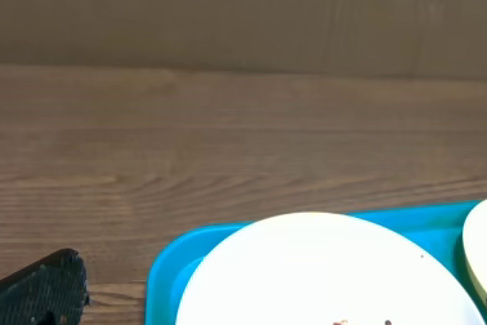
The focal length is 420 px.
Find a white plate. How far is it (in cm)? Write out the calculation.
Pixel: (313, 270)
Edges: (188, 283), (458, 283)
Size in pixels = 458 - 188 = 270 px
True size ≈ 17.9 cm
Distance = focal length · true size / size in pixels = 420 · 17.9 / 270 = 27.8 cm
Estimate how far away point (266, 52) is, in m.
0.595
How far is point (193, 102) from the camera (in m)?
0.515
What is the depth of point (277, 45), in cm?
59.3
